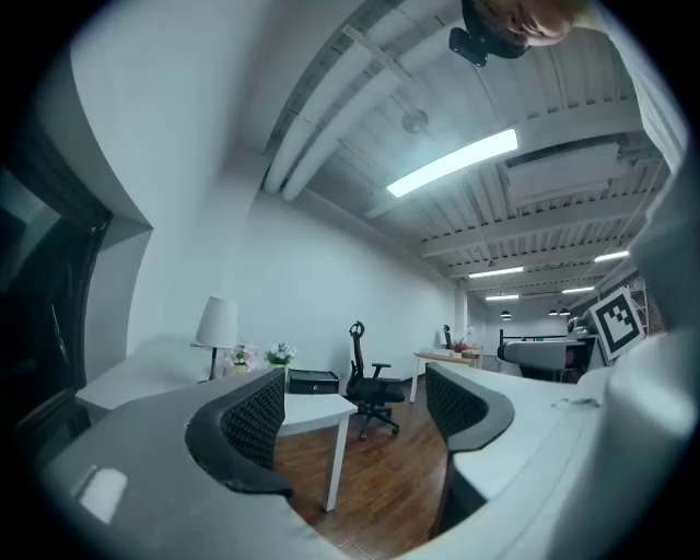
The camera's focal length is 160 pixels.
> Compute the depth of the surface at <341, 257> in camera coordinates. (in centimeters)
213.6 cm
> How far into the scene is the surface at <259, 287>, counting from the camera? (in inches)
59.7 in
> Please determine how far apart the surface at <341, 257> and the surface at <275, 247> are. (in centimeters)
84.6 cm
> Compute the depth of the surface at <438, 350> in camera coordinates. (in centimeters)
212.2 cm
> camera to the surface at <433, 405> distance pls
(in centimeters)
7.1 cm
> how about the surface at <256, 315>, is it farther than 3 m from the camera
no
